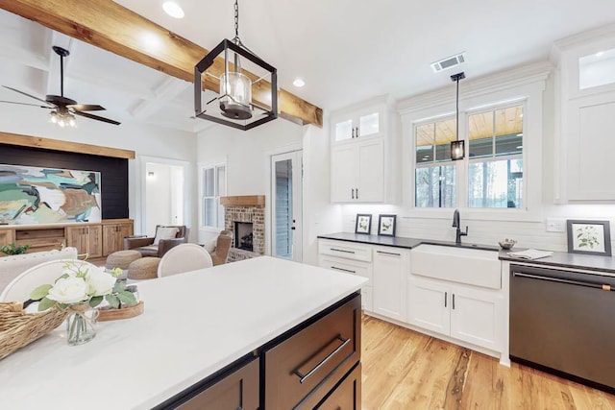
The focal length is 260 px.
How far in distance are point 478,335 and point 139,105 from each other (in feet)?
20.7

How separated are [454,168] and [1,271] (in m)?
4.37

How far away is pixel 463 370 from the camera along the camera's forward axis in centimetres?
216

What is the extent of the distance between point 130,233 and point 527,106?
6.89 m

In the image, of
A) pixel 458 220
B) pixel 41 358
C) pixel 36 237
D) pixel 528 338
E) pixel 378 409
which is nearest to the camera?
pixel 41 358

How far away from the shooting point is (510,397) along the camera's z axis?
186 centimetres

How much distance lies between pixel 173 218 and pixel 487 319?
26.0 ft

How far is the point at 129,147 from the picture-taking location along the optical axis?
18.6 feet

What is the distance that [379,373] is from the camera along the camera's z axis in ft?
7.04

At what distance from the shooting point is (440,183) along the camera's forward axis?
325cm

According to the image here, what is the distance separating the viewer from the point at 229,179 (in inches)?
233

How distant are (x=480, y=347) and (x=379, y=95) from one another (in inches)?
116

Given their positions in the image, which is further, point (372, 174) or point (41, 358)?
point (372, 174)

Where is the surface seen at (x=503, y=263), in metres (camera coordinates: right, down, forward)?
(1.69, 0.51, 2.21)

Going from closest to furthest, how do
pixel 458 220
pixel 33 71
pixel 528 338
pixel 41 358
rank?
pixel 41 358 < pixel 528 338 < pixel 458 220 < pixel 33 71

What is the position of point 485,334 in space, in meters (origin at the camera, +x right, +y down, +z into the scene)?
(1.60, 1.17, 2.30)

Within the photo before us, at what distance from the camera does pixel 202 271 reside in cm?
171

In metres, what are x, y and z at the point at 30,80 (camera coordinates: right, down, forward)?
(-4.32, -1.95, 4.00)

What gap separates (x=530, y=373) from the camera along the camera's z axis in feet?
6.88

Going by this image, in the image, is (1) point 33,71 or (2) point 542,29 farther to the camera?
(1) point 33,71

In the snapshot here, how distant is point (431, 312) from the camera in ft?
8.55

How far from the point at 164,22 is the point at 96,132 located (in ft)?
15.3

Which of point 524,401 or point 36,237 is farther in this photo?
point 36,237
